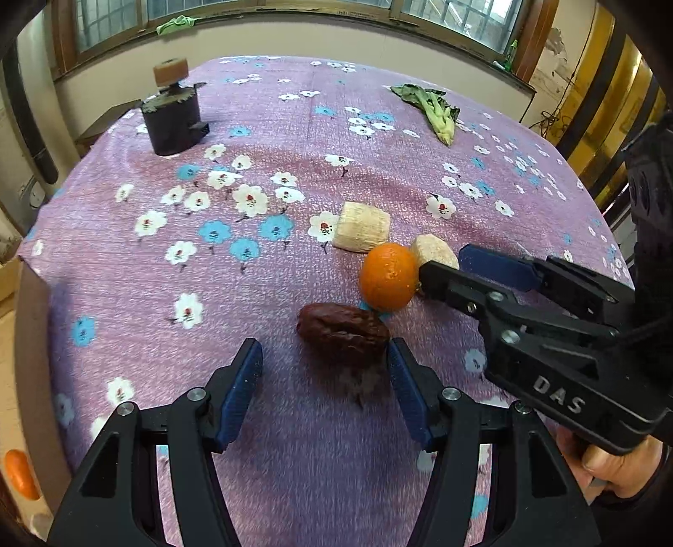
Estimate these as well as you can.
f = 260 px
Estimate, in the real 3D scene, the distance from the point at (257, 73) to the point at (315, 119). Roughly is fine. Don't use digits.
Two hundred twenty-four millimetres.
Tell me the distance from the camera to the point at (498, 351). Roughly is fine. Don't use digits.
Sixty-eight millimetres.
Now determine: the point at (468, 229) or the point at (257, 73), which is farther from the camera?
The point at (257, 73).
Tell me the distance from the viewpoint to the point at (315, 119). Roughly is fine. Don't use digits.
Two hundred forty-nine millimetres.
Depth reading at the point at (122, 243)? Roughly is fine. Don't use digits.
One hundred forty-four millimetres.
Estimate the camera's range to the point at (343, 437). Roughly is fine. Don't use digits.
One hundred eight millimetres.
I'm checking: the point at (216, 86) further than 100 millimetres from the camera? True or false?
True.
